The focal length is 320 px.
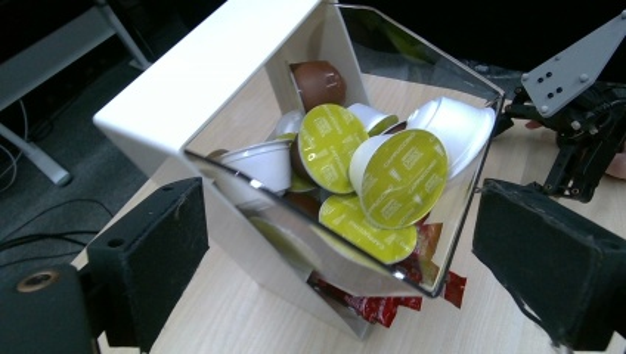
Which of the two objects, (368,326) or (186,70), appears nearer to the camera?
(186,70)

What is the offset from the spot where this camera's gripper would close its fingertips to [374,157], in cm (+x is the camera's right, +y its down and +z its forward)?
(1.9, -1.6, 3.9)

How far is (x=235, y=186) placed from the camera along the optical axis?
0.439ft

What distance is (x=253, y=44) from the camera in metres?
0.164

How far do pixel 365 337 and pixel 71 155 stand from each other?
5.913 feet

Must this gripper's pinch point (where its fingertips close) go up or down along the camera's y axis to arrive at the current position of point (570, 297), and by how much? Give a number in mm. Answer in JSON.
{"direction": "down", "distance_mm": 18}

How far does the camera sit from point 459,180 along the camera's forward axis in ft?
0.552

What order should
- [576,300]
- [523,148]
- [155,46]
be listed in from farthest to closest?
[155,46], [523,148], [576,300]

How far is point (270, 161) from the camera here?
177mm

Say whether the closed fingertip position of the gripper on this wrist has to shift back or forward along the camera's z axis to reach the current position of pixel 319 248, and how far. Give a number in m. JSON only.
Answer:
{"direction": "forward", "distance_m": 0.035}

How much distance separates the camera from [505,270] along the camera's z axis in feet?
0.278

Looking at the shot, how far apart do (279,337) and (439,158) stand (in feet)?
0.805

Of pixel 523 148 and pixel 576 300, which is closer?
pixel 576 300

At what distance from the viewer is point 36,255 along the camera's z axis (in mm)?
1255

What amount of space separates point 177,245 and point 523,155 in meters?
0.417

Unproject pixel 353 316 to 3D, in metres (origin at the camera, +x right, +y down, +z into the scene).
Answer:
(0.035, 0.118, 0.268)

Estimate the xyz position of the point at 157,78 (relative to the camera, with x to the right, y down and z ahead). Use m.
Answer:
(-0.079, -0.050, 0.162)

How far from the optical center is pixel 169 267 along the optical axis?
0.246 ft

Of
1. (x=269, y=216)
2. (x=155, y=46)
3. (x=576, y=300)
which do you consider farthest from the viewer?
(x=155, y=46)

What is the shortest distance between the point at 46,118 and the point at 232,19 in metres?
2.228

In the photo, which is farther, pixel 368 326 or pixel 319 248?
pixel 368 326

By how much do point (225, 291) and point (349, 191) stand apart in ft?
0.785

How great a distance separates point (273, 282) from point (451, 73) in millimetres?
214

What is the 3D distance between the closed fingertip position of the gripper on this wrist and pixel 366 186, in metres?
0.044

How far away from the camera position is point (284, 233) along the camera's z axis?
15.3cm

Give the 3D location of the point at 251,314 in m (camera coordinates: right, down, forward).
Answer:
(-0.062, 0.145, 0.332)

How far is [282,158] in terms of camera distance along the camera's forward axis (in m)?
0.181
